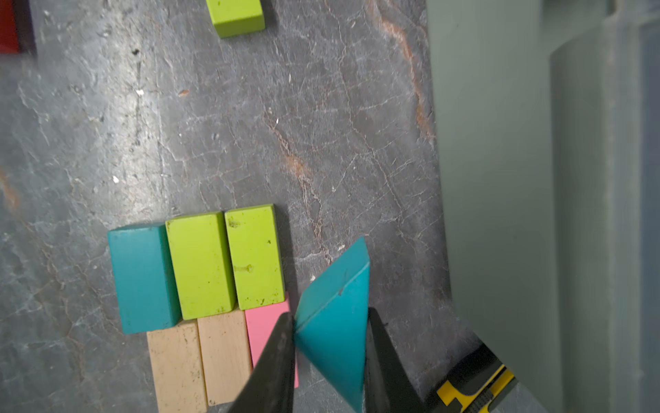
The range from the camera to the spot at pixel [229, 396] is sixteen centimetres.
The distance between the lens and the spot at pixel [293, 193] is sixteen centimetres.
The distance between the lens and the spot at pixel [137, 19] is fourteen centimetres.
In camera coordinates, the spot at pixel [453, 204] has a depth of sixteen centimetres.
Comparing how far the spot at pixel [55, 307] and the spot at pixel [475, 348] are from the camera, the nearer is the spot at pixel [55, 307].
